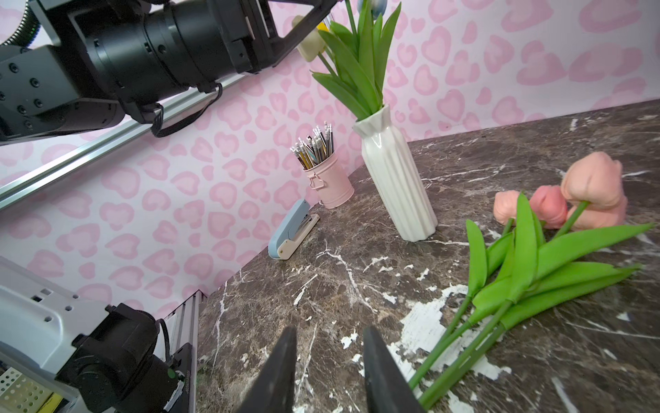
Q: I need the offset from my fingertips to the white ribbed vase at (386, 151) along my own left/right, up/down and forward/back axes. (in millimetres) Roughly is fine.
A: You'd move 70 mm right, 18 mm up and 222 mm forward.
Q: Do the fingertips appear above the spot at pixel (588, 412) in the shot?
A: Yes.
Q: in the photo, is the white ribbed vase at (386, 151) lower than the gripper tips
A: No.
